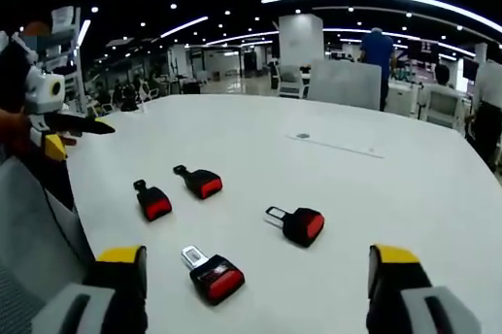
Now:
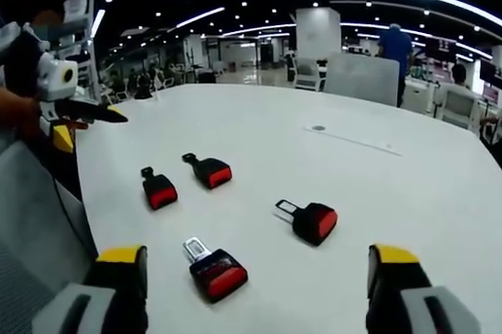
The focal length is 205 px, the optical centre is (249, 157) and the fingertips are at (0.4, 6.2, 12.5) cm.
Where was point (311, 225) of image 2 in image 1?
[300, 229]
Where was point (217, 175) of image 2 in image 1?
[208, 185]
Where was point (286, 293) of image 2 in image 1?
[282, 293]
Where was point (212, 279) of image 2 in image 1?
[211, 283]
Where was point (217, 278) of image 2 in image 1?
[216, 281]
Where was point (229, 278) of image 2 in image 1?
[227, 281]
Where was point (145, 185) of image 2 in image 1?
[139, 198]
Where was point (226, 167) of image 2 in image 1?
[217, 178]
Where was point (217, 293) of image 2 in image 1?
[216, 296]
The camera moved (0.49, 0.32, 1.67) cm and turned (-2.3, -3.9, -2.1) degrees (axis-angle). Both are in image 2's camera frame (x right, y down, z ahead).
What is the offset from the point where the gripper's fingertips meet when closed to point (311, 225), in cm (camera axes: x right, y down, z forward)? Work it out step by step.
Same point in image 1: (300, 229)
Lens distortion: small
Corrected for the turn = (300, 229) rotated by (2.3, 3.9, 2.1) degrees = (312, 223)
Disparity in y = 223 − 225 = -2 px, too small to triangulate
Estimated depth ≈ 22.8 cm
Right of the camera ≈ 7.4 cm
Down from the camera ≈ 8.2 cm
From the fingertips = (right, down, depth) − fingertips = (7.4, 8.2, 22.8) − (0.4, 6.2, 12.5) = (7.0, 2.0, 10.3) cm
Would the fingertips close on that exact spot? no
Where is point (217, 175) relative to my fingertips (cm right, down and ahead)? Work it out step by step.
Same point in image 1: (208, 185)
Lens distortion: small
Corrected for the turn = (208, 185) rotated by (2.3, 3.9, 2.1) degrees = (222, 175)
Disparity in x = 222 − 217 = 5 px, too small to triangulate
Estimated depth ≈ 34.6 cm
Right of the camera = (x − centre x) × depth ÷ focal length = (217 − 249) × 34.6 ÷ 205 = -5.4 cm
Down from the camera = (y − centre y) × depth ÷ focal length = (175 − 157) × 34.6 ÷ 205 = 3.0 cm
From the fingertips = (right, down, depth) − fingertips = (-5.4, 3.0, 34.6) − (0.4, 6.2, 12.5) = (-5.8, -3.2, 22.1) cm
Would the fingertips close on that exact spot? no
